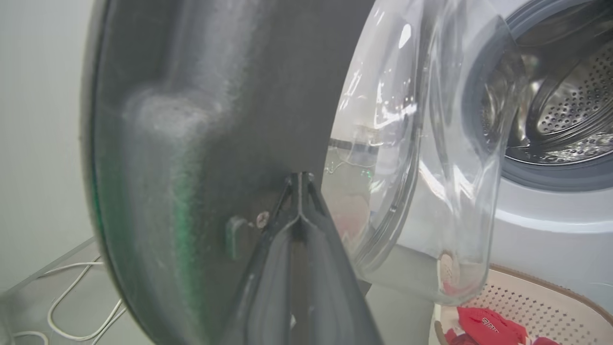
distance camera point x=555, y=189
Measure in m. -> 0.419 meters.
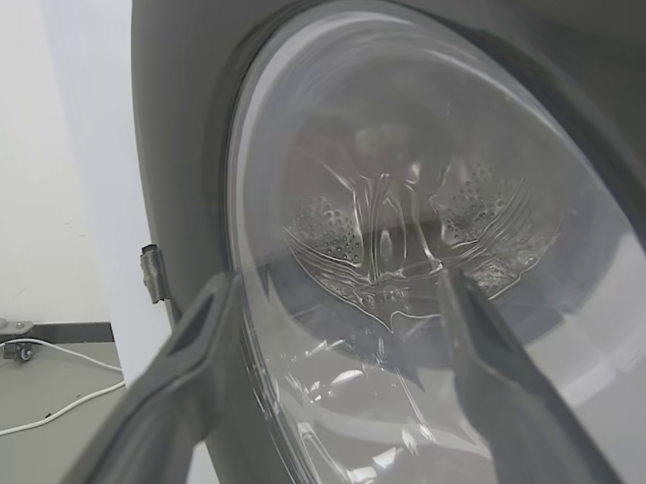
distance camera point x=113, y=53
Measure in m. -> 0.382 meters.
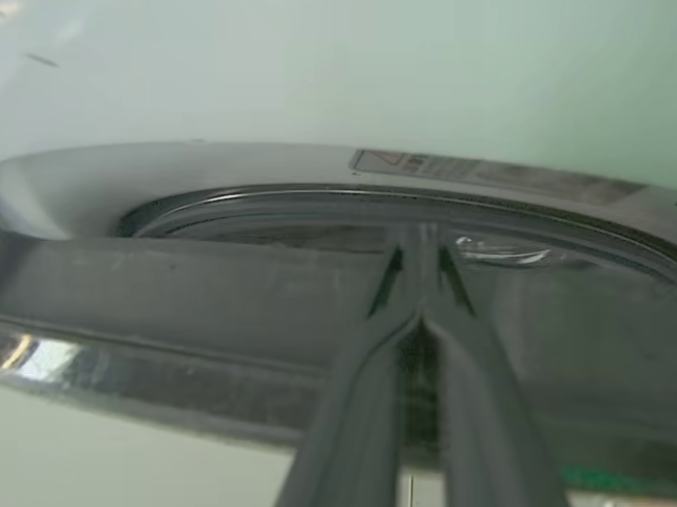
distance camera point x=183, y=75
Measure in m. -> 0.100 meters.
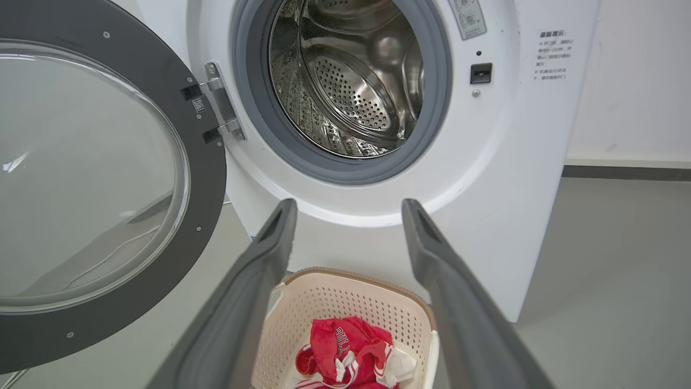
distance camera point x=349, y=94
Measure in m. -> 0.777 meters.
